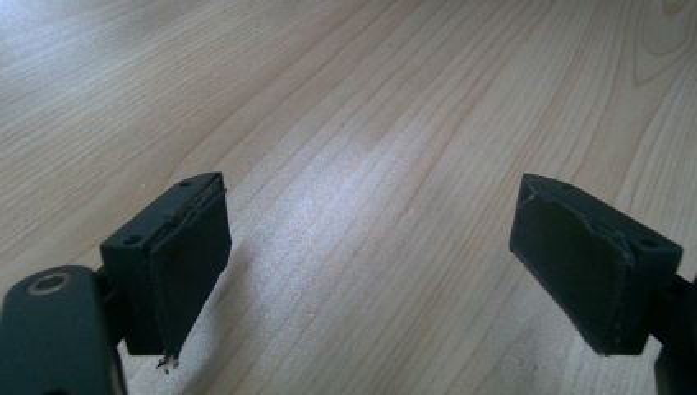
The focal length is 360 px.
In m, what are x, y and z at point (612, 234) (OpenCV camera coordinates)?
(0.050, 0.007, 0.068)

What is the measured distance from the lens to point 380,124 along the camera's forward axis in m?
0.146

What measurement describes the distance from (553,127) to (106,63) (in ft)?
0.625

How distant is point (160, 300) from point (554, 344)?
0.375ft

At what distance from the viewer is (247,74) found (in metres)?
0.151

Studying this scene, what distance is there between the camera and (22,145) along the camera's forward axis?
12.5cm

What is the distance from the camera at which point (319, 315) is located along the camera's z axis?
0.361ft

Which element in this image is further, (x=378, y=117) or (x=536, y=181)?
(x=378, y=117)

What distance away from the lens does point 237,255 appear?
4.56 inches

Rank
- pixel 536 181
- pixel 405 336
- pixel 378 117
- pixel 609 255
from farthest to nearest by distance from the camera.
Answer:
1. pixel 378 117
2. pixel 405 336
3. pixel 536 181
4. pixel 609 255

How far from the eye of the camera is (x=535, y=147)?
0.148m

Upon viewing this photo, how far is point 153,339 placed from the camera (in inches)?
2.70

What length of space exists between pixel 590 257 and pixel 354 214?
0.072m

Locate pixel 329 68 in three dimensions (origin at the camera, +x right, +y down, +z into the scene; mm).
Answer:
(-8, -57, 157)

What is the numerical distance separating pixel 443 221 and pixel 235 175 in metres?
0.076

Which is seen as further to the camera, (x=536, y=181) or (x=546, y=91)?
(x=546, y=91)

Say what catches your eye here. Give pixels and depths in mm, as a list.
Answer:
- bare wooden worktop [370,99]: 151 mm

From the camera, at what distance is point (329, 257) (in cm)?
11.9
